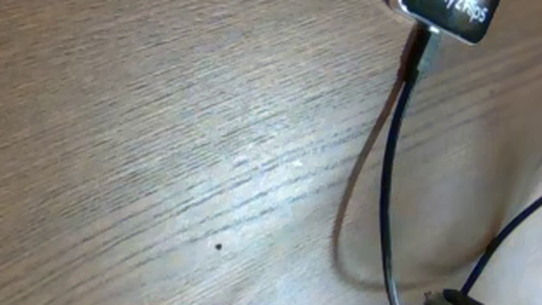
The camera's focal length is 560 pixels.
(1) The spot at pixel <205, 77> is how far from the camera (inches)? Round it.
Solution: 8 in
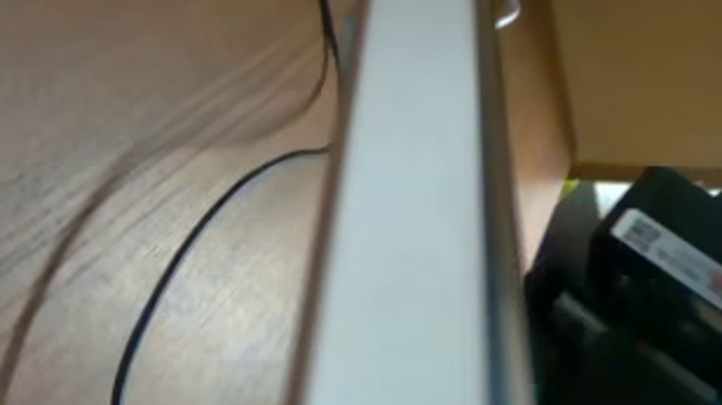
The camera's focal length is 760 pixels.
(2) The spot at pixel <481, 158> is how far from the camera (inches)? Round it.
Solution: 3 in
